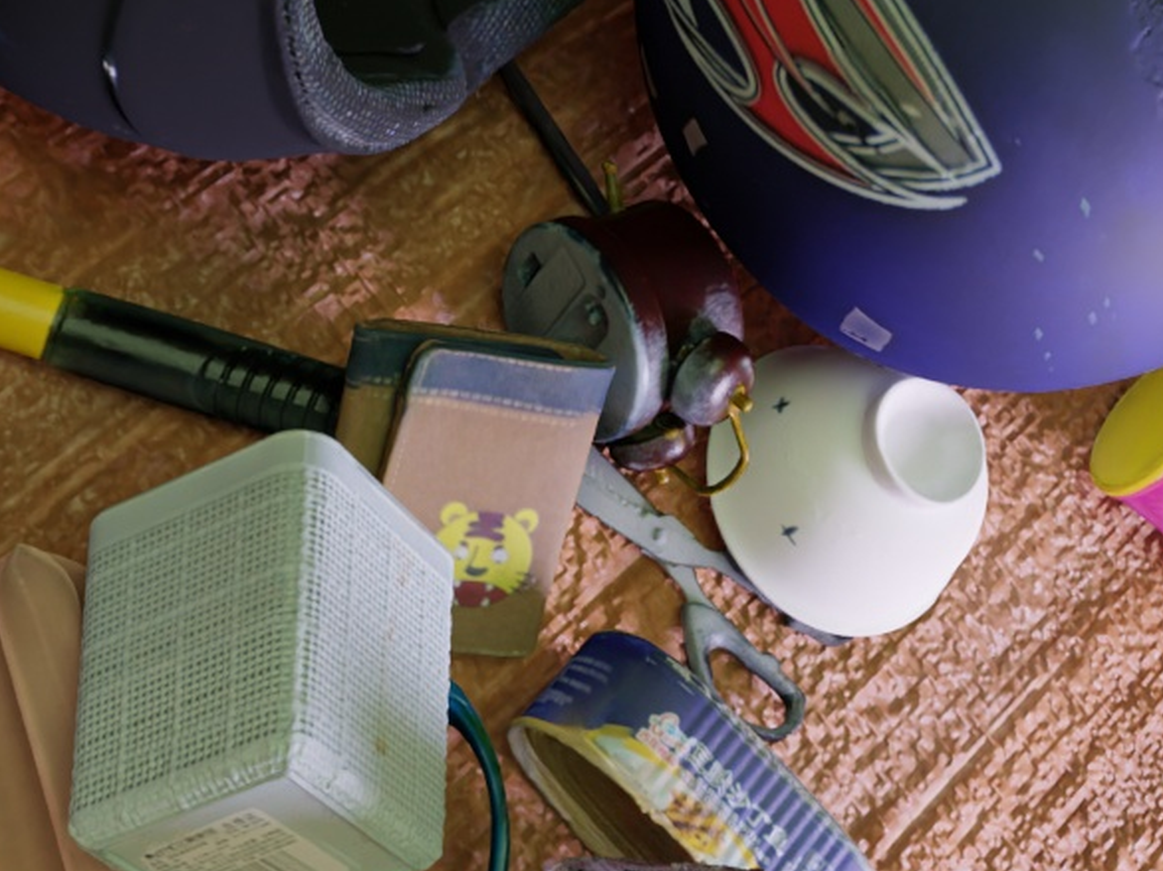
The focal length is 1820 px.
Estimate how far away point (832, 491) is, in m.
0.655
